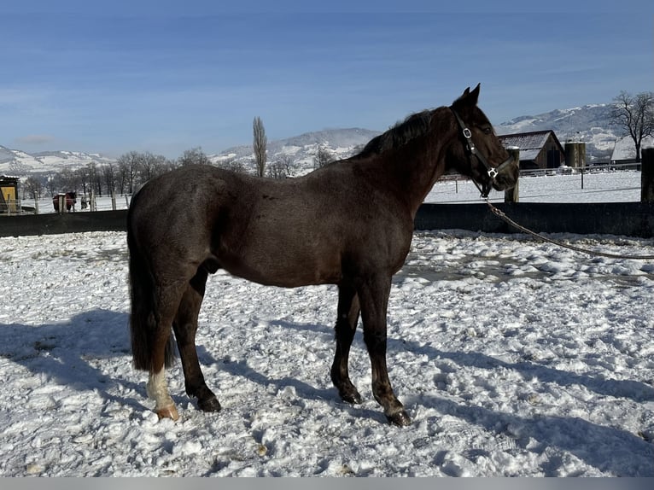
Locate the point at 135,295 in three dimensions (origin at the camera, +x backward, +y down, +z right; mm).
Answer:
(-3566, 369, -1393)

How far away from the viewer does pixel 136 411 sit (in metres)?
3.48

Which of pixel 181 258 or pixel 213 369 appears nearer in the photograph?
pixel 181 258

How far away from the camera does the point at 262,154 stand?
73.5ft

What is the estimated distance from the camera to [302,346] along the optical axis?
467 cm

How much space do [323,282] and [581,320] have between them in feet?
9.81

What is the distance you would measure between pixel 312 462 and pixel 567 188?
899 inches

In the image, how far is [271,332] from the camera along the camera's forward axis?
16.7 ft

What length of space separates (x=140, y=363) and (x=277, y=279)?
118 centimetres

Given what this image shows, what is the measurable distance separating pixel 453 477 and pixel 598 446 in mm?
997

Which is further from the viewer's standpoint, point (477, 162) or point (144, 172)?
point (144, 172)

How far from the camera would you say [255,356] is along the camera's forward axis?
446cm

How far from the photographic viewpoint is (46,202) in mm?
55500

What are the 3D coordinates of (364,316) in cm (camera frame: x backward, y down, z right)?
(-336, 49, 26)

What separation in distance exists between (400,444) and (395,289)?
12.8 ft

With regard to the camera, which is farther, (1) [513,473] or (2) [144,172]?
(2) [144,172]

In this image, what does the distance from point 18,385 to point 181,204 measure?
2.13m

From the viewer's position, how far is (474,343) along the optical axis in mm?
4496

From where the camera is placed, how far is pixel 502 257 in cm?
855

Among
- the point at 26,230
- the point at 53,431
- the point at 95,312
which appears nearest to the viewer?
the point at 53,431

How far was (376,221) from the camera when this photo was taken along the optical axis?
3352mm

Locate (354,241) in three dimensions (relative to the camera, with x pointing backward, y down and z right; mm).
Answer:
(-3324, -26, 188)

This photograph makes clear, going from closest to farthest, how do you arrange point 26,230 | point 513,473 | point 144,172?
1. point 513,473
2. point 26,230
3. point 144,172
